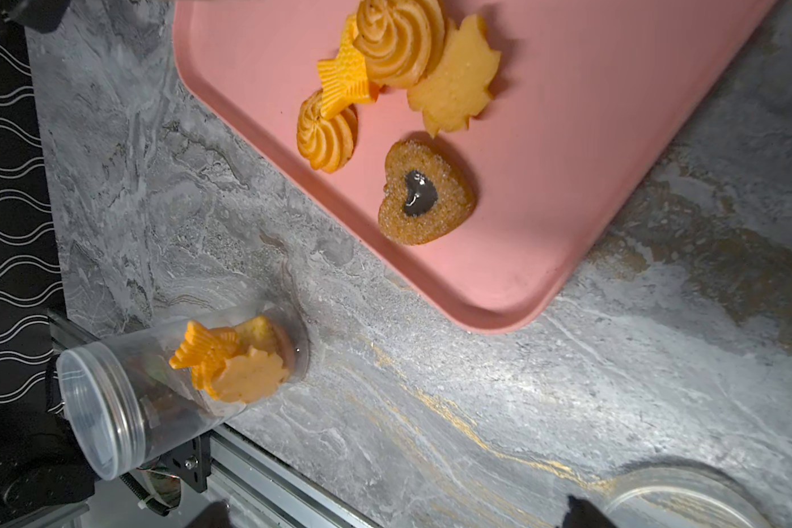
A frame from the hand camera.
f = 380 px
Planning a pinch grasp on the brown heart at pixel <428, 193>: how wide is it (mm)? 48 millimetres
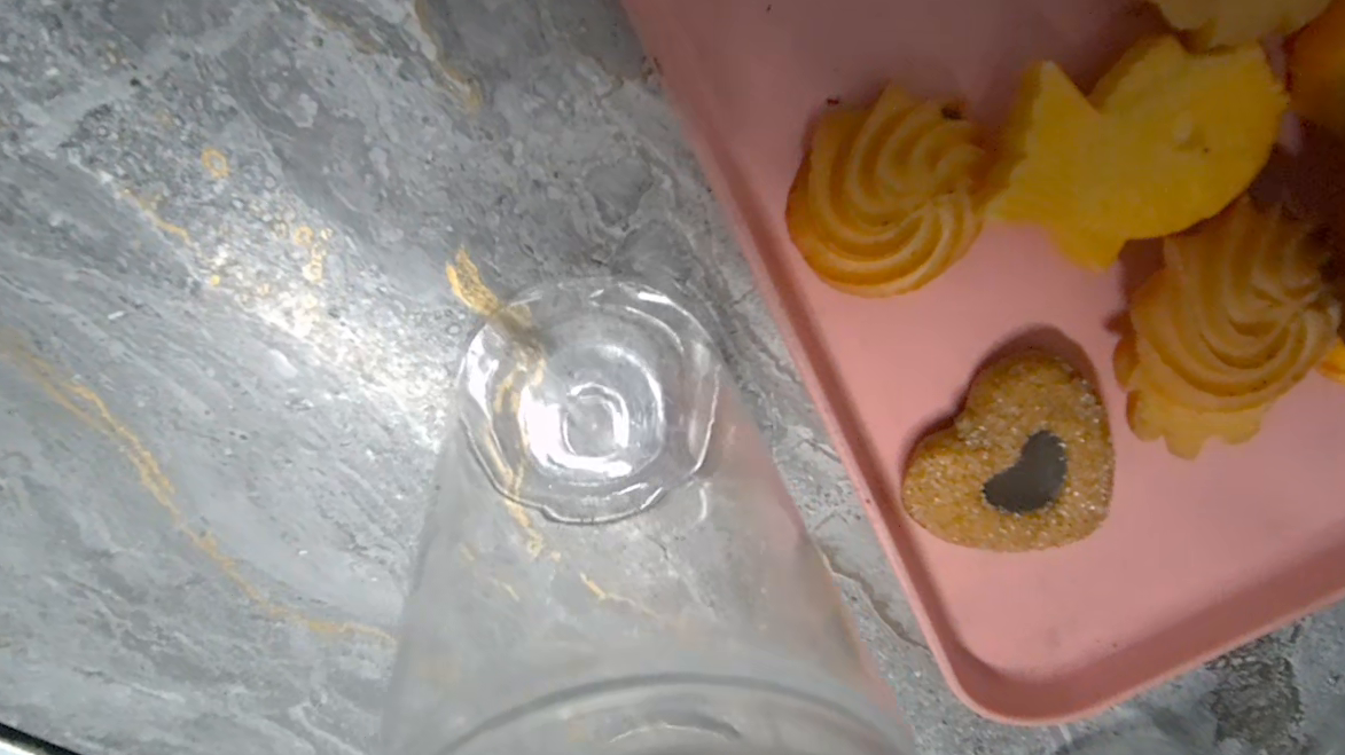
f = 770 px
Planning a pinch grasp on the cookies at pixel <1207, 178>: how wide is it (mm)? 32 millimetres
